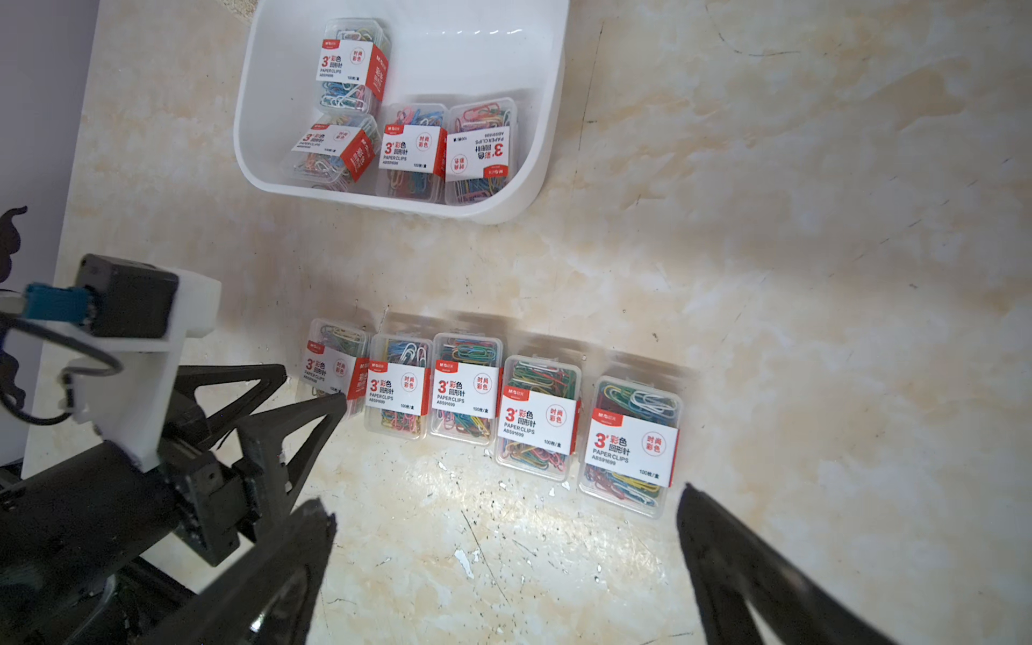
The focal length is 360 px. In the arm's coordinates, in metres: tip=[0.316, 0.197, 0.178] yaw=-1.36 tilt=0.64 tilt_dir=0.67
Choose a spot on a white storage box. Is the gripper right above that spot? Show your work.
White storage box: pixel (471, 50)
Where the gripper would land: (578, 424)
Error right in the image ≈ -0.084 m
Error up in the image ≈ 0.268 m
Image right, in the arm's axes = (cos(yaw), sin(yaw)) = (cos(-1.36), sin(-1.36)) = (0.209, -0.978)
Image up, in the arm's axes = (-sin(yaw), cos(yaw)) = (0.978, 0.209)
Move = error right × image right + error up × image up = -0.084 × (0.209, -0.978) + 0.268 × (0.978, 0.209) = (0.245, 0.138) m
Target = tip + move = (0.316, 0.197) + (0.245, 0.138) = (0.561, 0.335) m
Length of the move = √(0.245² + 0.138²) = 0.281 m
Lined up (within 0.02 m)? 0.281 ≥ 0.02, so no
